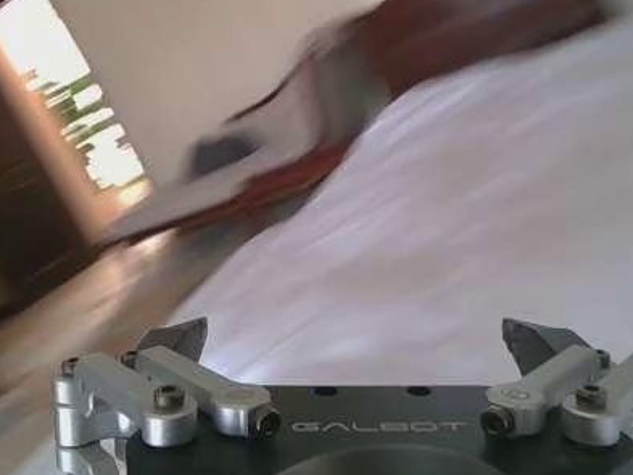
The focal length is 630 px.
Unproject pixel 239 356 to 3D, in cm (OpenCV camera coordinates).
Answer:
(-7.7, 11.8, 64.4)

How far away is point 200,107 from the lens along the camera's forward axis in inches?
161.88

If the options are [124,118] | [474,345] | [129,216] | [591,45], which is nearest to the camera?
[474,345]

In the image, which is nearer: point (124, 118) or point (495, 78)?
point (495, 78)

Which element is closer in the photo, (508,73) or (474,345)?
(474,345)

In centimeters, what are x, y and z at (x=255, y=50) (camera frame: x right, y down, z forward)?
(-37.2, -114.0, 378.7)

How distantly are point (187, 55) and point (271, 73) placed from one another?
59.4 cm

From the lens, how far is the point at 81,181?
5.14m

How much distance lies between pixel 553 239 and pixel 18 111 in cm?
496.5

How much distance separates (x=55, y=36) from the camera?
4.29 m

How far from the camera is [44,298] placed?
15.117 feet

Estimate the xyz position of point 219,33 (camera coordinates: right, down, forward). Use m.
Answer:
(-0.595, -1.263, 3.825)

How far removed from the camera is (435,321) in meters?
0.55

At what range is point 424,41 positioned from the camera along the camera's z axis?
9.647ft

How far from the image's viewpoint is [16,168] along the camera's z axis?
15.367 ft

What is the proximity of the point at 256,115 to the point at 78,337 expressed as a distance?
5.300 feet

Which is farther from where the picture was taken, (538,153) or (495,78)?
(495,78)

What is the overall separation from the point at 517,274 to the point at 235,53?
355.9 cm

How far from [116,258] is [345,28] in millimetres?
2623

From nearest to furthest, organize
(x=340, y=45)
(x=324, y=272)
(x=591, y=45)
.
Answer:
(x=324, y=272), (x=591, y=45), (x=340, y=45)

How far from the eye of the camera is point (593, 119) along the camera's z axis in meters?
0.80

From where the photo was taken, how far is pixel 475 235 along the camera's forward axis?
0.66 meters

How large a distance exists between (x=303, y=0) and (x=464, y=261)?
10.622ft
